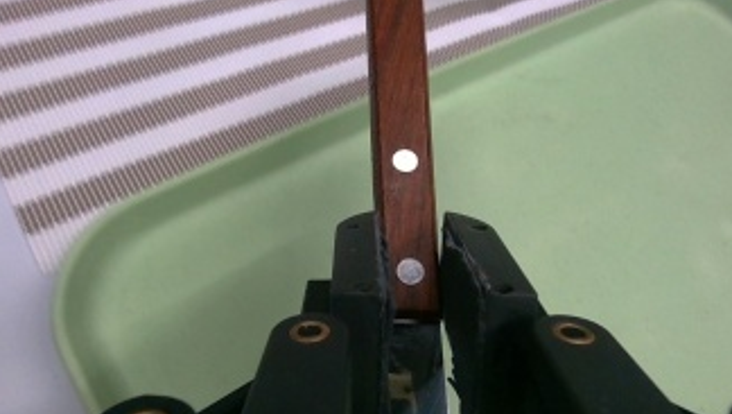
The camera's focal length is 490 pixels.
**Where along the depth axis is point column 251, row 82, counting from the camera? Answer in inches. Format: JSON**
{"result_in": 7.7}

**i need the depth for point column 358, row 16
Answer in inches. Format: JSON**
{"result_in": 9.0}

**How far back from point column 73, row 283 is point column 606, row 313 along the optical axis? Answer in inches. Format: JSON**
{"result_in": 1.6}

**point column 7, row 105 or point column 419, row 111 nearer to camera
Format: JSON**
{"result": "point column 419, row 111"}

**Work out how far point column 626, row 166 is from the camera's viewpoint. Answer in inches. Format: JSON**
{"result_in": 8.3}

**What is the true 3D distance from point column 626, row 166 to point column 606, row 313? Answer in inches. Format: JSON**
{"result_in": 2.9}

